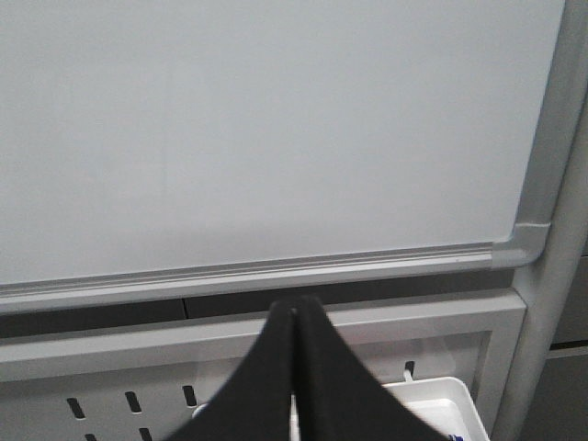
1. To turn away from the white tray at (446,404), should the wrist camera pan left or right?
left
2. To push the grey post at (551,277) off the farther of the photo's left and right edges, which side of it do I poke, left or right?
right
